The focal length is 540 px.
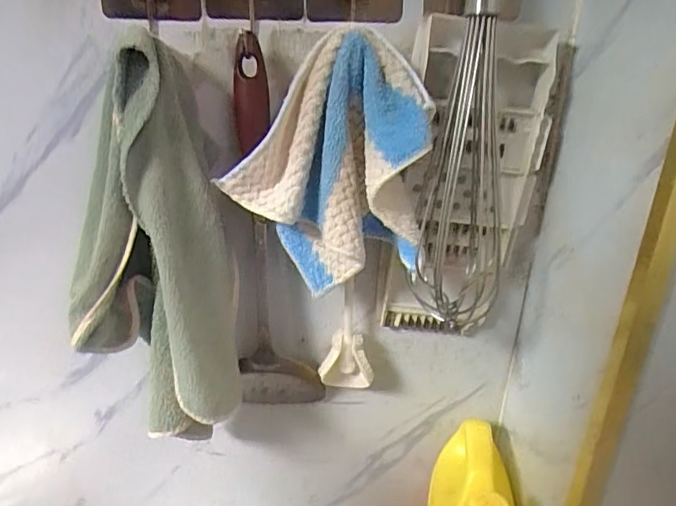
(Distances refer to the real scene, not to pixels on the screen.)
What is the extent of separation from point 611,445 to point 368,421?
0.816 feet

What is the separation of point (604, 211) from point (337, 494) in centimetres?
41.7

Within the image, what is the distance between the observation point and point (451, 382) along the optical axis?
1.695 ft

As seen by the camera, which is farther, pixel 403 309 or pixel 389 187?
pixel 403 309

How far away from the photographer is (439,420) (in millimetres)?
539

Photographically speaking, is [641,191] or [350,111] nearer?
[641,191]

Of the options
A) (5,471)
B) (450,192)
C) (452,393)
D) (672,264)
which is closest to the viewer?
(672,264)

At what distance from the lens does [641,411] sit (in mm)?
341

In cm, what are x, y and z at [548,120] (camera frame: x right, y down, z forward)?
(15.2, -9.6, 38.7)

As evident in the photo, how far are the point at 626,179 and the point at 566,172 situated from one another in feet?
0.275

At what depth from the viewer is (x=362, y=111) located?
36.8 cm

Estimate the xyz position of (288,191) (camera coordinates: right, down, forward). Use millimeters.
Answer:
(-35, -44, 380)

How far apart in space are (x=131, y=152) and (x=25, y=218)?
0.791 ft

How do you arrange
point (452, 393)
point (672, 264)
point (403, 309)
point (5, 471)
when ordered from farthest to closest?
point (5, 471), point (452, 393), point (403, 309), point (672, 264)

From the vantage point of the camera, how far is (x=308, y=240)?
420mm

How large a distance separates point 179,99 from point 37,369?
0.346 meters

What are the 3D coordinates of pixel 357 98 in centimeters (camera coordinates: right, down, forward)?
(1.3, -10.5, 36.4)

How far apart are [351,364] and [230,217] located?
0.177 meters

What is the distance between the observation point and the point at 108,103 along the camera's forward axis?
35.1 cm

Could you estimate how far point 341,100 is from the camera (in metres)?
0.358

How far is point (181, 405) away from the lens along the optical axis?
1.376 ft

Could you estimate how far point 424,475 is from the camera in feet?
1.887
